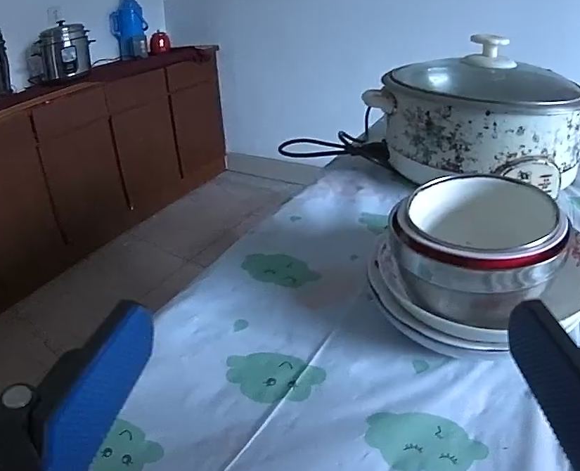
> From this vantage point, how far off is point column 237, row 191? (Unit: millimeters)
2410
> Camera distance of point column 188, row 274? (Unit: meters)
1.769
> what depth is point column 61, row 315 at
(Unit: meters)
1.550
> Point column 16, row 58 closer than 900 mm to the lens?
no
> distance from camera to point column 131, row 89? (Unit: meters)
1.876
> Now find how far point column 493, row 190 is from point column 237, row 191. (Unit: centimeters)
217.2
